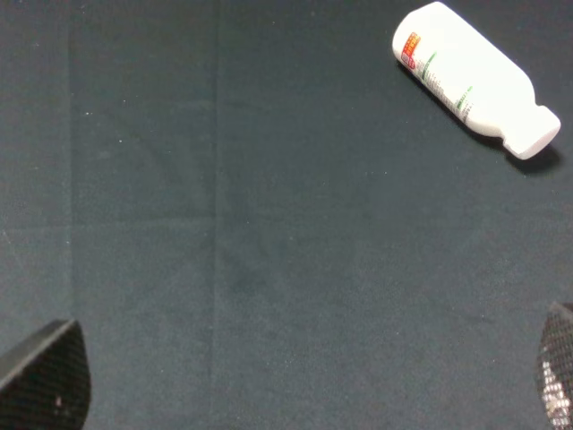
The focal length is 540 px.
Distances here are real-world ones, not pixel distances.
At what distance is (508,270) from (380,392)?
13.3cm

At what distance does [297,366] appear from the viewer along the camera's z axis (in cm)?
35.2

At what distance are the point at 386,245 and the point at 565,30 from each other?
30.8 cm

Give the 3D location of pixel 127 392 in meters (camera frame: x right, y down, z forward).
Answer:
(-0.098, 0.111, 0.340)

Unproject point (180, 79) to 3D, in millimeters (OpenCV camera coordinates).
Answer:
(-92, -116, 476)

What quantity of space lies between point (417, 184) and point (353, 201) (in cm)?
5.4

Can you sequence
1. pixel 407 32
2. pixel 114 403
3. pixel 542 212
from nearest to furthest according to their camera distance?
pixel 114 403, pixel 542 212, pixel 407 32

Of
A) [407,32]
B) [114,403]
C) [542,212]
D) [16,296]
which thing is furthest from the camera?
[407,32]

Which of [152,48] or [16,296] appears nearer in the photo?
[16,296]

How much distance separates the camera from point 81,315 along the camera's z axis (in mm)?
364

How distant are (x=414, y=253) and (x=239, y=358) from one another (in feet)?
0.480

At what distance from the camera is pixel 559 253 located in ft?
1.316

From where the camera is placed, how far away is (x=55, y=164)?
42.5 centimetres

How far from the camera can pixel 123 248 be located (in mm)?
390

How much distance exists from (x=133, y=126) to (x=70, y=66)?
9.0 cm

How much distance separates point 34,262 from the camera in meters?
0.383

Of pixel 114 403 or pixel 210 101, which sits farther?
pixel 210 101

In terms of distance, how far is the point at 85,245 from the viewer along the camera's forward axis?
0.390m

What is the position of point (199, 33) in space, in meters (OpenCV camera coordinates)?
(-0.080, -0.165, 0.506)

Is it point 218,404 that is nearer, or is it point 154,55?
point 218,404

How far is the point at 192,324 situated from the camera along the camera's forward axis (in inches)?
14.30

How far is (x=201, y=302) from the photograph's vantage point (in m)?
0.371

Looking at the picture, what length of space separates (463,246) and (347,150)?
0.387 feet
